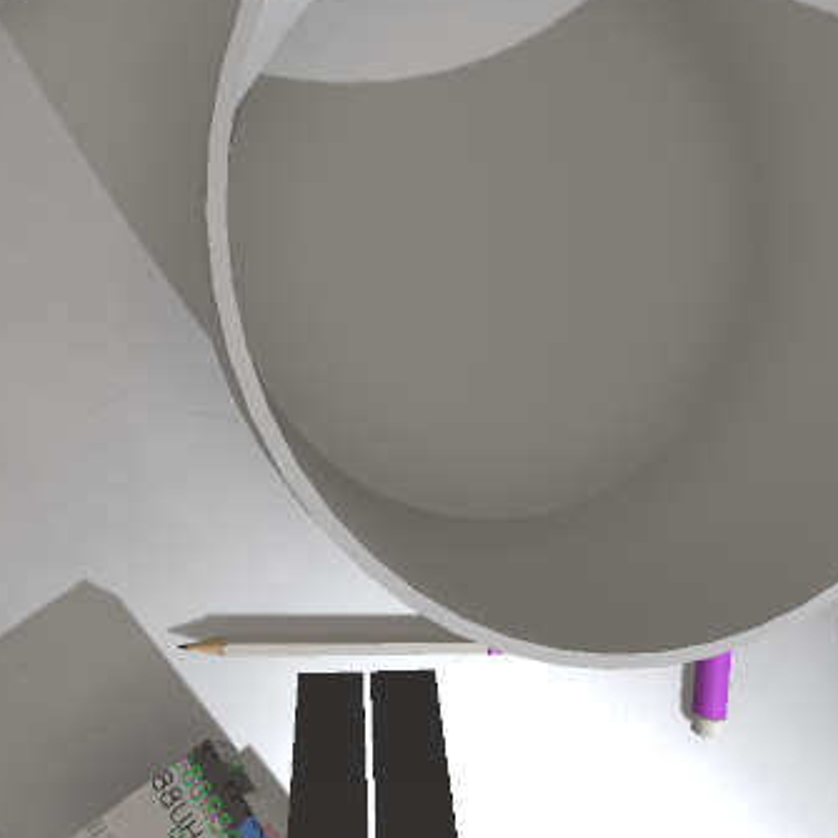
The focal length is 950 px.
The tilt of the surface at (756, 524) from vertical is 4°.
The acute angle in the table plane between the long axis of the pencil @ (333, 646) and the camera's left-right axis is 6°.
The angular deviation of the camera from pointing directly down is 21°.
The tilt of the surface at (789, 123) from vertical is 15°.
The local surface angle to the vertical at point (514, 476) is 90°.
